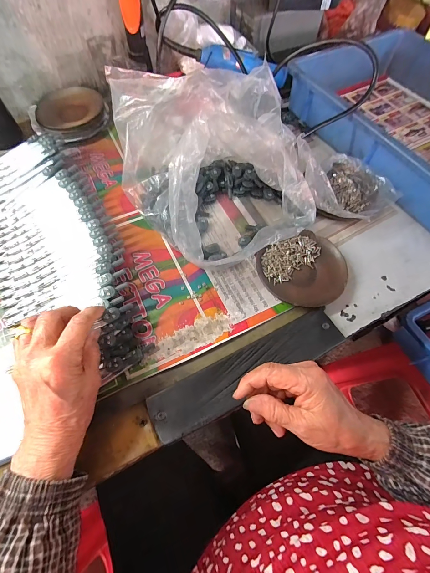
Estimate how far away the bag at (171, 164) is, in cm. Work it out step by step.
Edge pixels: (122, 186), (309, 186)
Real size ≈ 26.8 cm
Size in the image = 309 − 122 = 187 px
Focal length ≈ 280 px
Depth = focal length × real size ÷ size in the image = 280 × 26.8 ÷ 187 = 40.1 cm
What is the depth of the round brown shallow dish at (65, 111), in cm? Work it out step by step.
Edge pixels: (35, 116), (103, 100)
Real size ≈ 12.8 cm
Size in the image = √((103 − 35)² + (116 − 100)²) = 70 px
Depth = focal length × real size ÷ size in the image = 280 × 12.8 ÷ 70 = 51.2 cm
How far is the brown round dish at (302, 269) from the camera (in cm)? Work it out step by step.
Edge pixels: (256, 269), (348, 269)
Real size ≈ 11.9 cm
Size in the image = 348 − 256 = 92 px
Depth = focal length × real size ÷ size in the image = 280 × 11.9 ÷ 92 = 36.2 cm
